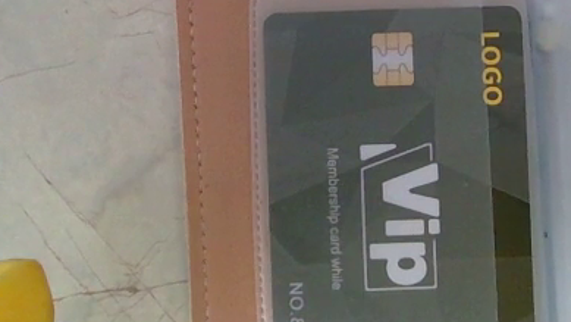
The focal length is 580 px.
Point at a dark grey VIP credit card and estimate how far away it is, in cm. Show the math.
Position in the image: (404, 308)
Opposite edges: (268, 221), (529, 213)
Apparent size = √((529 − 268)² + (221 − 213)²) = 261 px
Real size ≈ 5.7 cm
Depth = focal length × real size ÷ apparent size = 580 × 5.7 ÷ 261 = 12.7 cm
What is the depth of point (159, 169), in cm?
12.7
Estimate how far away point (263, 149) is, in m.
0.124
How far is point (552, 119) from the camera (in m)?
0.129
